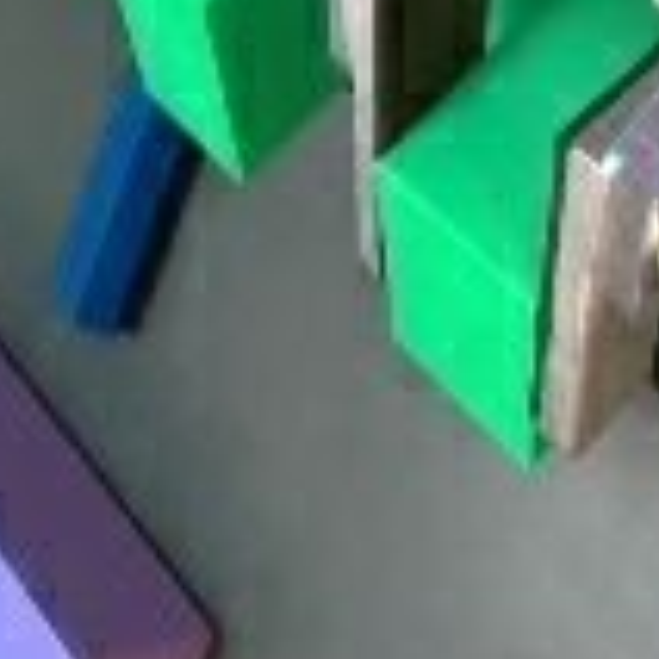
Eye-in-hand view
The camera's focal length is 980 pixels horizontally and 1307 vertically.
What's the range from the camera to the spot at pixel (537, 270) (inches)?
I'd estimate 5 inches.
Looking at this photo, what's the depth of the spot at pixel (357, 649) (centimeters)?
It's 25 centimeters away.
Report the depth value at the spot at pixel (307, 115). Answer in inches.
I'd estimate 7 inches.
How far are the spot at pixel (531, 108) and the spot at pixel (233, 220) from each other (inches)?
Roughly 5 inches.
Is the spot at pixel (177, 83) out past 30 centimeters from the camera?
No.
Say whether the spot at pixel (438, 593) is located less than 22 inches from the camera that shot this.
Yes.
